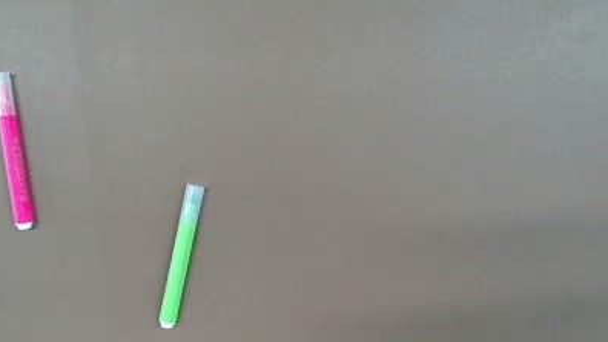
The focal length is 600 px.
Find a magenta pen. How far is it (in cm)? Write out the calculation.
Pixel: (13, 154)
Endpoints: (0, 73), (26, 228)
Size in the image = sqrt((26 - 0)**2 + (228 - 73)**2) = 157 px
True size ~ 13.3 cm
Depth = focal length * true size / size in the image = 600 * 13.3 / 157 = 50.8 cm
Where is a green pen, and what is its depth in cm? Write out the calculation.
Pixel: (181, 258)
Endpoints: (166, 328), (195, 185)
Size in the image = sqrt((195 - 166)**2 + (328 - 185)**2) = 146 px
True size ~ 13.3 cm
Depth = focal length * true size / size in the image = 600 * 13.3 / 146 = 54.7 cm
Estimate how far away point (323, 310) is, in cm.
54.8
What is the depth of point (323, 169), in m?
0.519
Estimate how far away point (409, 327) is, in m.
0.552
